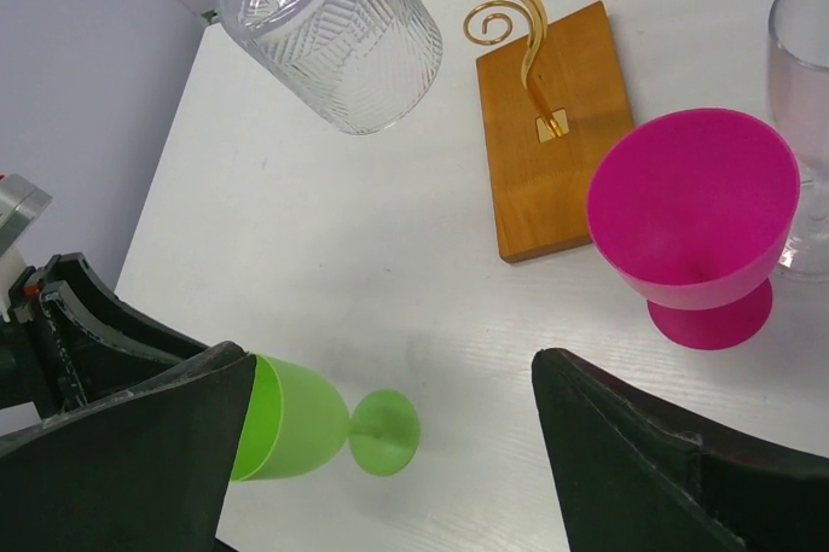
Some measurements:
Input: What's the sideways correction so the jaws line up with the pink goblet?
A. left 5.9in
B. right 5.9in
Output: B
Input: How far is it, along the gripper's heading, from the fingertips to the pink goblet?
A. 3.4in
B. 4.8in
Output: B
